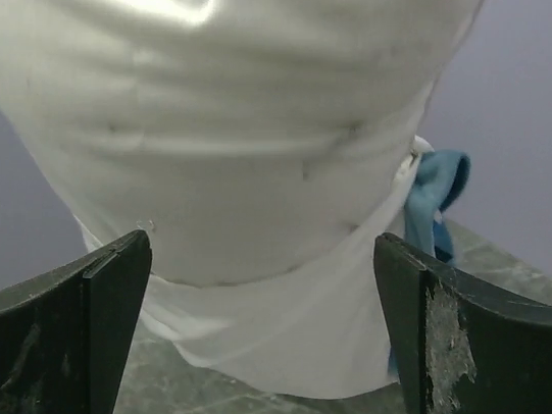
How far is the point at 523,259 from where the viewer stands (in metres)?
0.657

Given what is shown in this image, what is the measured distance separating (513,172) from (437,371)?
1.991ft

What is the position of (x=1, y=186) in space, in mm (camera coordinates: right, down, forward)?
(-448, -34, 650)

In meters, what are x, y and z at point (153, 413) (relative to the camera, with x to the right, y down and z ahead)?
(-0.173, 0.292, 0.578)

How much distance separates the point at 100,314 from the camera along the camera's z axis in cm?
11.4

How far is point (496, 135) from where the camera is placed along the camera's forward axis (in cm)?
59.6

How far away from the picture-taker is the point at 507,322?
0.066 meters

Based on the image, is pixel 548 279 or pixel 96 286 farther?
pixel 548 279

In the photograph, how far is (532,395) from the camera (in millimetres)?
62

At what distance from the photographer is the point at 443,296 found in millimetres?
90

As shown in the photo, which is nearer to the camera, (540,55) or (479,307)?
(479,307)

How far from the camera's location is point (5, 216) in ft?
2.213

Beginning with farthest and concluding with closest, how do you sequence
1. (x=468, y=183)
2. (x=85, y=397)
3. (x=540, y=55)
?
(x=468, y=183) → (x=540, y=55) → (x=85, y=397)

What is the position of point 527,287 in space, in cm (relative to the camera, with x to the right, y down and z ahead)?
(38.7, 12.3, 61.7)

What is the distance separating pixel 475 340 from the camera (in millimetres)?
76

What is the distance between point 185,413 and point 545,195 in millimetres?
597

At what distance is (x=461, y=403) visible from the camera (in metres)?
0.084

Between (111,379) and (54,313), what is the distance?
0.039 m

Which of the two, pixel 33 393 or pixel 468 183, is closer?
pixel 33 393

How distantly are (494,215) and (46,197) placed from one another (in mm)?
766

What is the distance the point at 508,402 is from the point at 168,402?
1.992 ft

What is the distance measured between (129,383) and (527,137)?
68.9 cm

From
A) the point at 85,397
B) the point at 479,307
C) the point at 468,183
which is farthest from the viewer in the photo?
the point at 468,183
